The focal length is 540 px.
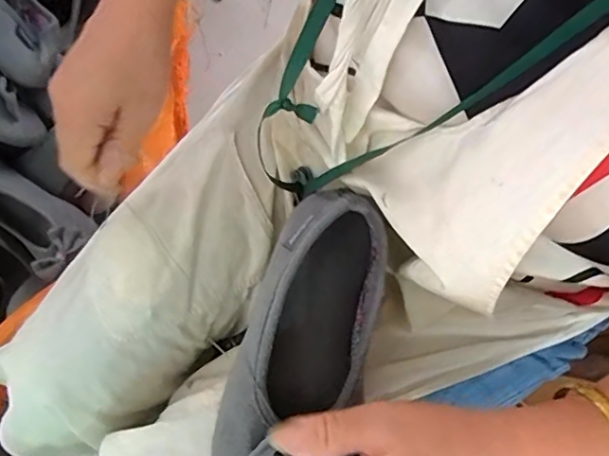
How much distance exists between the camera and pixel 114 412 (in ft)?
1.348

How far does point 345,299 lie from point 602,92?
0.720 ft

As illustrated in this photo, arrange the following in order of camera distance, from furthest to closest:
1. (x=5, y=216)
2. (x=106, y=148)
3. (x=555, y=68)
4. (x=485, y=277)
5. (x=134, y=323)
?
1. (x=5, y=216)
2. (x=134, y=323)
3. (x=106, y=148)
4. (x=485, y=277)
5. (x=555, y=68)

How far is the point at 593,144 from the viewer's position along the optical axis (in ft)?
0.669

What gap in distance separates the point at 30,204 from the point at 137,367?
356 mm

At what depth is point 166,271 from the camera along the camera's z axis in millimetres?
408

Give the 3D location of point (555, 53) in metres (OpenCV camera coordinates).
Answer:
(0.090, -0.063, 0.212)

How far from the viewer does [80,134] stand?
13.44 inches

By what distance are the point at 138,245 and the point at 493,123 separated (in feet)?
0.909

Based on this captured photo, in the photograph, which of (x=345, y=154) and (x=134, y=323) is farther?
(x=134, y=323)

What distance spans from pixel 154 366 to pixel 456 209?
276 millimetres

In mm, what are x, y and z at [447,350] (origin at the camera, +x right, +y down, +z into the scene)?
(101, 89, 398)

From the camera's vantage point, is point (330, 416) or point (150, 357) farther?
point (150, 357)

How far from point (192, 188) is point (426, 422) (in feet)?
0.837

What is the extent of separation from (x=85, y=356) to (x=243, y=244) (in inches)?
5.90

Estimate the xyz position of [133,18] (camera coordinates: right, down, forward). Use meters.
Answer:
(-0.107, -0.129, 0.334)

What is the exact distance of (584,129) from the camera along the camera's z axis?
0.671 feet

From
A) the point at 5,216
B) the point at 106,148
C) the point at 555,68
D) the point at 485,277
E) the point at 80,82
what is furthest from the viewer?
the point at 5,216

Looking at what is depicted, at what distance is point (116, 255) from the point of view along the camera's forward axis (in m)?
0.416

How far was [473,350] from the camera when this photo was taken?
402mm

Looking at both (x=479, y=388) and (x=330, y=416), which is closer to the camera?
(x=330, y=416)

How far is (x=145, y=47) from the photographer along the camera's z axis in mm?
343

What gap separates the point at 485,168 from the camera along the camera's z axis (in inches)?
9.65
